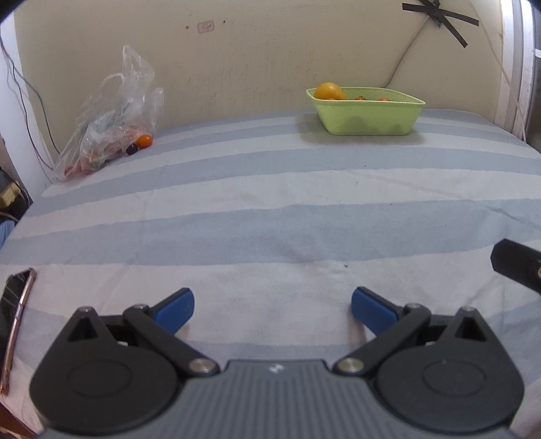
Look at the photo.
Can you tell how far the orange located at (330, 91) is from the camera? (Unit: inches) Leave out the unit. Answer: 14.6
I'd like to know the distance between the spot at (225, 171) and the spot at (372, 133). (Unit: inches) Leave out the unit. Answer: 8.5
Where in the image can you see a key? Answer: No key in this image
